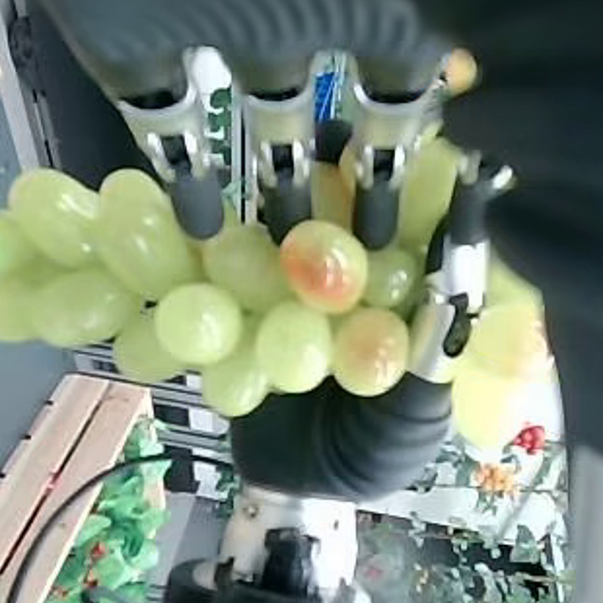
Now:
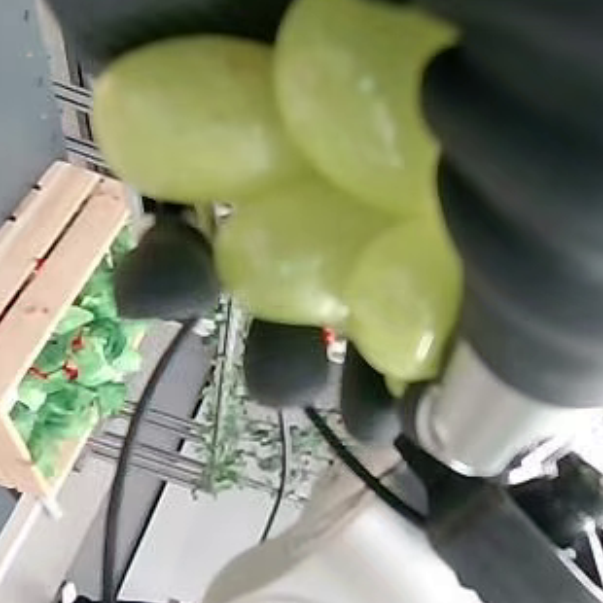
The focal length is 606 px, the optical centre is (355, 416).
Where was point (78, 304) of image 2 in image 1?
[95, 511]
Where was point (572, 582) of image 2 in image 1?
moved
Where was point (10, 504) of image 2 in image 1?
out of view
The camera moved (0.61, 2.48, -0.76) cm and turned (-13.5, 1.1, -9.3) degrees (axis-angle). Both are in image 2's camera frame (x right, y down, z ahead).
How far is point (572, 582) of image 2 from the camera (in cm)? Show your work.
Match in image 1: it moved, so can't triangulate
Depth ≈ 20.3 cm
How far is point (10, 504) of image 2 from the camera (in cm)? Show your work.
Match in image 1: out of view, so can't triangulate
Depth ≈ 96.9 cm
